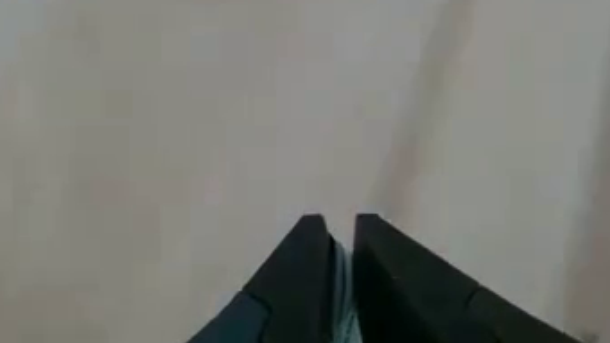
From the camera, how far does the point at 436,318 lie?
6.8 centimetres

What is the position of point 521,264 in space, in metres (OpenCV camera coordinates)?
(0.050, 0.022, 0.139)

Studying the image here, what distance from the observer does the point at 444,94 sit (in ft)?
0.51

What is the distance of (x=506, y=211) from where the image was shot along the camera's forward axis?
0.14 metres

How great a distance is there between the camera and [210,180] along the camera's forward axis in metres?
0.15

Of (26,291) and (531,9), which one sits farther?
(531,9)

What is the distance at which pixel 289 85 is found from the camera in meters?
0.16

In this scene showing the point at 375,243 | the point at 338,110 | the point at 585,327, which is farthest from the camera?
the point at 338,110

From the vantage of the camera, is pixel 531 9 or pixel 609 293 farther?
pixel 531 9

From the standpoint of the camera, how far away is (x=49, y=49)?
16.6 centimetres

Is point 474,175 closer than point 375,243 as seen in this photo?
No

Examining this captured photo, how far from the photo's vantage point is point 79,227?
5.78 inches

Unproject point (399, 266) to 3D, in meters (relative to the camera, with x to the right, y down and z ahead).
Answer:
(0.013, 0.013, 0.083)

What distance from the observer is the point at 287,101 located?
0.16m

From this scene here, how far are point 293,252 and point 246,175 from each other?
0.06 m

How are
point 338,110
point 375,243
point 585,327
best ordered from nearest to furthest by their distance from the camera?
point 375,243, point 585,327, point 338,110

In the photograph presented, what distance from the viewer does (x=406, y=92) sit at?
155mm

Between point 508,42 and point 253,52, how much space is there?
7.0 centimetres

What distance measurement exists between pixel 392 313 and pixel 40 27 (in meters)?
0.14

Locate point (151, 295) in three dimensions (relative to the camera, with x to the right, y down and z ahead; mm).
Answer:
(-37, 30, 140)

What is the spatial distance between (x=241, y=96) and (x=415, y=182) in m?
0.05

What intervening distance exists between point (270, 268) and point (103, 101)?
9.8 centimetres

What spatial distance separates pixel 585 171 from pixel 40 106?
0.477ft
